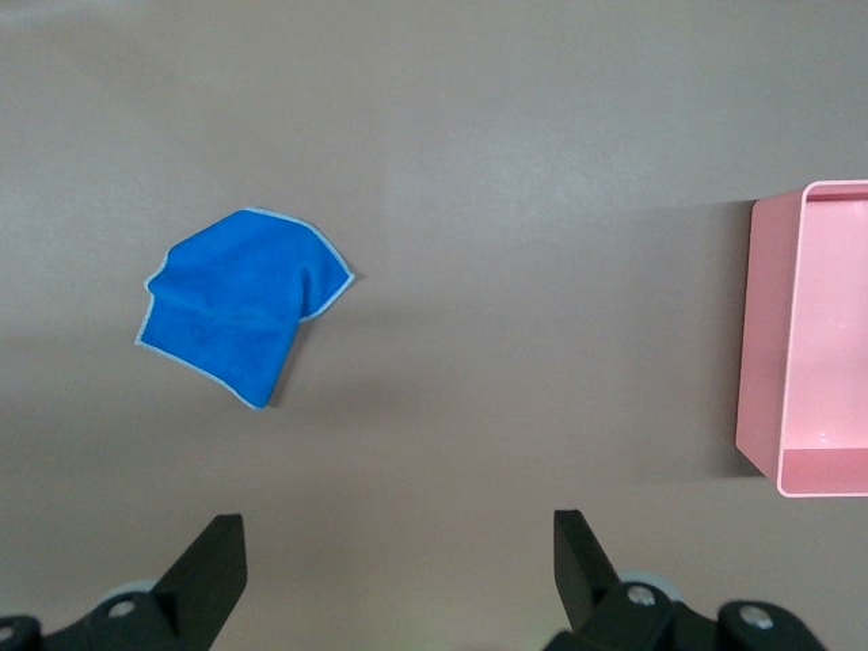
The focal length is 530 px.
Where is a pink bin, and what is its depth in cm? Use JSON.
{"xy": [803, 392], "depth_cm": 62.4}
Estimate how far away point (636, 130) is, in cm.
58.1
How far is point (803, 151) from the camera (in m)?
0.578
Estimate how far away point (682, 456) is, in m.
0.645
